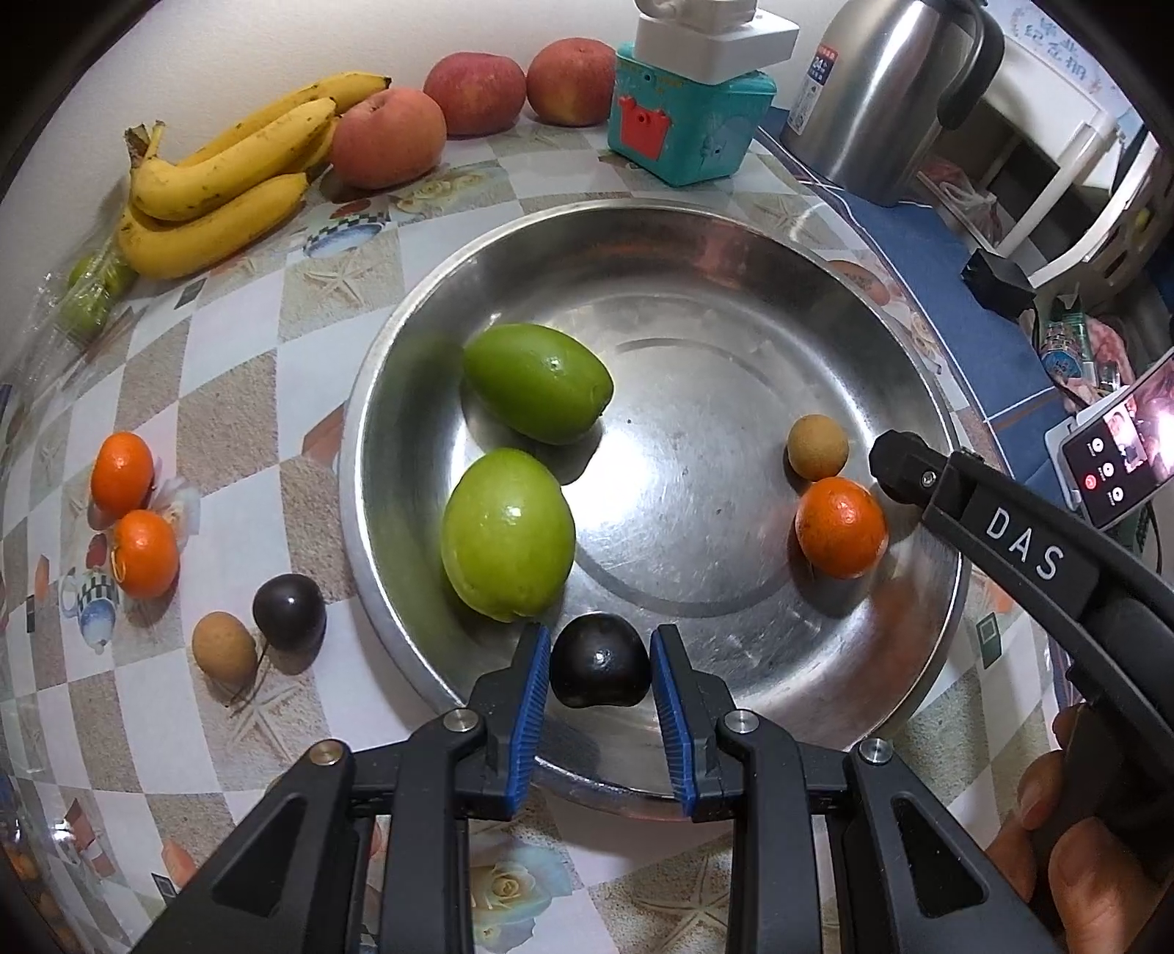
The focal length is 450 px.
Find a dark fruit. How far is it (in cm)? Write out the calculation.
Pixel: (601, 664)
Opposite edges: (598, 613), (601, 704)
Size in pixels = √((601 - 598)² + (704 - 613)²) = 91 px
Physical size ≈ 2.4 cm
Distance from the camera = focal length · physical size / size in pixels = 450 · 2.4 / 91 = 11.9 cm
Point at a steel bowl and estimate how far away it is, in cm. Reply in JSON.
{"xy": [723, 332], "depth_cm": 18.6}
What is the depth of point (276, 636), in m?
0.118
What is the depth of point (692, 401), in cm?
17.5
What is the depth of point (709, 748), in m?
0.074
